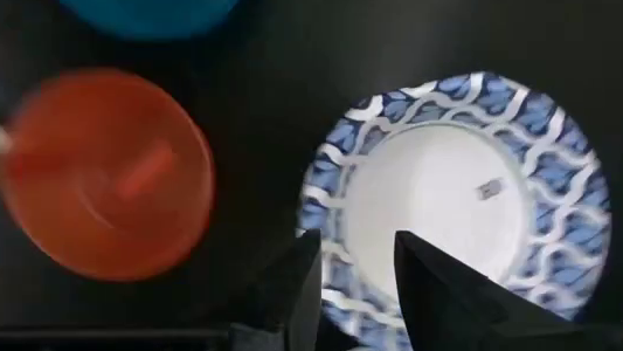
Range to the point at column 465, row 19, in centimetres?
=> 27.3 cm
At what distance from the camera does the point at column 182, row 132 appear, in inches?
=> 10.4 in
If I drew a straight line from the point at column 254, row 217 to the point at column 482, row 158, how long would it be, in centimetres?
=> 17.6 cm
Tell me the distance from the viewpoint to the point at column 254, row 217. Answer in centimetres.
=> 29.6 cm
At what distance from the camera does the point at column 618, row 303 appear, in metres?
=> 0.306 m
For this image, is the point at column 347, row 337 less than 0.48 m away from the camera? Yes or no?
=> Yes
